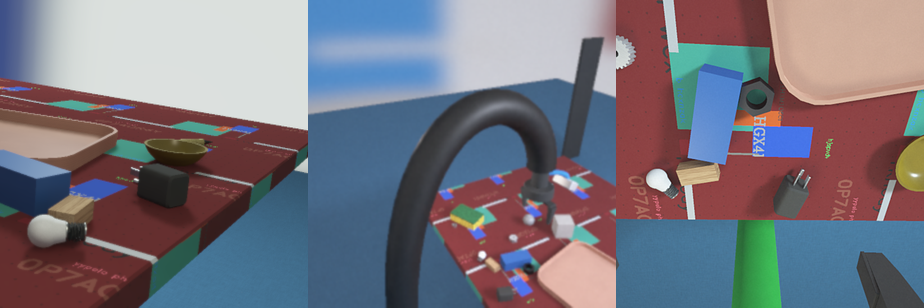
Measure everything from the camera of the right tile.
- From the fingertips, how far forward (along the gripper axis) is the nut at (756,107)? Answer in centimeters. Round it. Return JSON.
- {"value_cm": 20}
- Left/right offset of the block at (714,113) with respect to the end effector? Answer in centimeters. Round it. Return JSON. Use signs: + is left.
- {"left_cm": 4}
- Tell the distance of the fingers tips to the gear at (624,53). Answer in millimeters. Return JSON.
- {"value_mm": 228}
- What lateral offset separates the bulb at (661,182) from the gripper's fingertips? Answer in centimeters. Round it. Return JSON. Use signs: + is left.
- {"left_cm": 11}
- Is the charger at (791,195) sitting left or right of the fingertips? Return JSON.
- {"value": "right"}
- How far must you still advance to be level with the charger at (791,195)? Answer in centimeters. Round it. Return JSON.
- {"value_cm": 18}
